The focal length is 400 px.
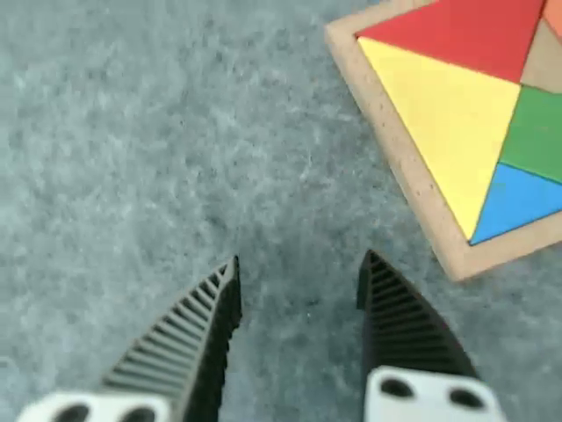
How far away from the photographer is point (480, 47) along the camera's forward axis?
16.6 centimetres

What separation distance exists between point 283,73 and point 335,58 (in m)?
0.024

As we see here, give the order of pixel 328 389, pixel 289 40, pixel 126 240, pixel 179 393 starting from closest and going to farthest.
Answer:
pixel 179 393 → pixel 328 389 → pixel 126 240 → pixel 289 40

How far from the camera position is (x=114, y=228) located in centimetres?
16.3

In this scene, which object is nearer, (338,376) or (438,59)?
(338,376)

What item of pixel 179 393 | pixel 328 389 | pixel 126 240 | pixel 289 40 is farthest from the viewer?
pixel 289 40

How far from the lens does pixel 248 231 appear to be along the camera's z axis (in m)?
0.159

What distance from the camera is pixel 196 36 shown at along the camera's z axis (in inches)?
7.33

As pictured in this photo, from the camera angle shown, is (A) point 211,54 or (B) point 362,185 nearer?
(B) point 362,185

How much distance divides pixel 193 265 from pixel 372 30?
0.125 m

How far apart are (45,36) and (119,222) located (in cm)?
10.6

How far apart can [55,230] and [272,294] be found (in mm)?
94

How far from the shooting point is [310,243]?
0.156m

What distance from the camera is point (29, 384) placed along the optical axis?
148 millimetres

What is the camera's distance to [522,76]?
0.527ft

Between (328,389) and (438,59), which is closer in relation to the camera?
(328,389)

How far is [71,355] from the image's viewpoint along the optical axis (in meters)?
0.150

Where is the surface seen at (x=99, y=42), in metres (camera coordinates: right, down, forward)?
(-0.086, -0.080, 0.189)

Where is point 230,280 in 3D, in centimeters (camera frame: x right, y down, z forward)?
(-1.4, 1.9, 11.2)

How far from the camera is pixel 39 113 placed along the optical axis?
18.0 centimetres

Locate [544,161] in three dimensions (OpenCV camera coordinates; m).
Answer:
(0.100, -0.019, 0.151)

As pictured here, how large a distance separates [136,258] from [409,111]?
0.409ft
